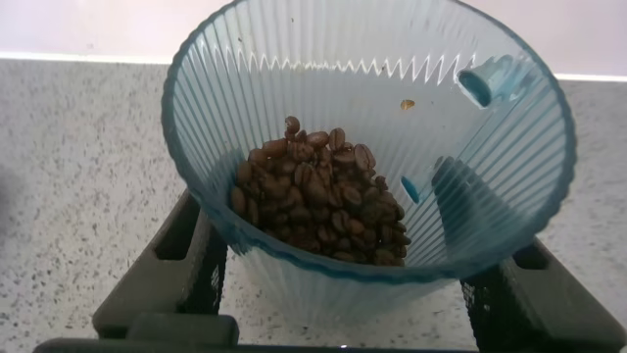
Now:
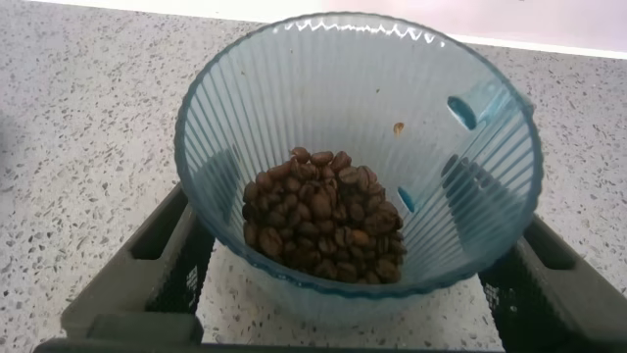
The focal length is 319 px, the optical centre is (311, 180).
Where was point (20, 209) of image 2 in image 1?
[23, 251]
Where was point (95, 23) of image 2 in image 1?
[81, 76]
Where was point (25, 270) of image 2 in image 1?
[31, 303]
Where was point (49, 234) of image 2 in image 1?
[49, 272]
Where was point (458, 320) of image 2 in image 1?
[389, 322]
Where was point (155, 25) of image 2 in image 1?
[133, 74]
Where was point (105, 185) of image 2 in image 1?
[94, 226]
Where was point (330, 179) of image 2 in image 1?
moved
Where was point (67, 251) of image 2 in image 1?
[64, 285]
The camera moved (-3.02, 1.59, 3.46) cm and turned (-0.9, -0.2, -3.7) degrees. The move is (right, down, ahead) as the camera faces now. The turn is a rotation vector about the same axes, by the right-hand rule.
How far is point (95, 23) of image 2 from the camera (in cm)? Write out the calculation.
Same point in image 1: (81, 76)
Lens distortion: small
Without the rotation = (81, 76) rotated by (0.9, 0.2, 3.7) degrees = (89, 56)
Disparity in y = 56 − 23 = 33 px
Pixels from centre = 56 − 180 = -124 px
Depth = (focal length × move down − pixels from centre × move ahead) ÷ disparity = (319 × 1.59 − (-124) × 3.46) ÷ 33 = (507.21 − (-429.04)) ÷ 33 = 936.25 ÷ 33 = 28.4 cm
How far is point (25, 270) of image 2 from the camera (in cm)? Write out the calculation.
Same point in image 1: (31, 303)
Lens distortion: small
Without the rotation = (31, 303) rotated by (0.9, 0.2, 3.7) degrees = (27, 279)
Disparity in y = 279 − 270 = 9 px, too small to triangulate
Depth by eye ≈ 16.1 cm
